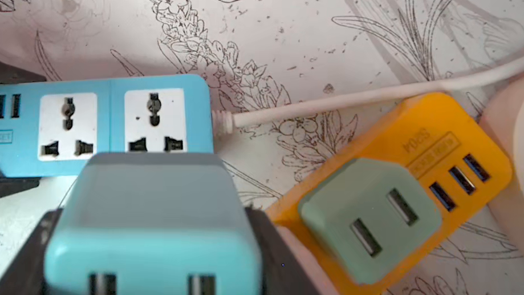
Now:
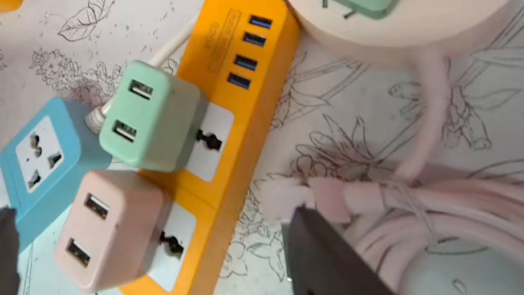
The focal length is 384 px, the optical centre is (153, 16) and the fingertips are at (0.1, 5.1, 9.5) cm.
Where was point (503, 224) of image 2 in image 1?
out of view
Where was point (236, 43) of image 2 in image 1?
[441, 170]
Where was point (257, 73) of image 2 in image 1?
[450, 215]
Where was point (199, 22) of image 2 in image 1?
[405, 116]
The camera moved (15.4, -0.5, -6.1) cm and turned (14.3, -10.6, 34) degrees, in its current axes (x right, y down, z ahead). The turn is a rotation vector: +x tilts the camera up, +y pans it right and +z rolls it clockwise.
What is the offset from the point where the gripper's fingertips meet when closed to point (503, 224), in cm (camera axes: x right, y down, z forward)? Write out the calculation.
Match in image 1: out of view, so can't triangulate
Depth by eye ≈ 13.9 cm
Right of the camera ≈ 12.7 cm
Down from the camera ≈ 7.0 cm
Offset = (right, down, depth) - fingertips = (12.7, 7.0, 13.9) - (0.1, 5.1, 9.5) = (12.6, 1.9, 4.4) cm
Would the fingertips close on that exact spot? no
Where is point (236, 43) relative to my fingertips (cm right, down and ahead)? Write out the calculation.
Match in image 1: (441, 170)
Lens distortion: small
With the camera's turn undone = (441, 170) rotated by (-14.3, 10.6, -34) degrees = (688, 51)
Disparity in x = 688 - 236 = 452 px
Pixels from centre = 688 - 153 = 535 px
Depth = (focal length × move right - pixels from centre × move ahead) / disparity = (384 × 15.4 - 535 × (-6.1)) / 452 = (5913.6 - (-3263.5)) / 452 = 9177.1 / 452 = 20.3 cm
Right of the camera = (x - centre x) × depth / focal length = (236 - 153) × 20.3 / 384 = 4.4 cm
Down from the camera = (y - centre y) × depth / focal length = (43 - 16) × 20.3 / 384 = 1.4 cm
Offset = (right, down, depth) - fingertips = (4.4, 1.4, 20.3) - (0.1, 5.1, 9.5) = (4.3, -3.7, 10.8) cm
Would the fingertips close on that exact spot? no
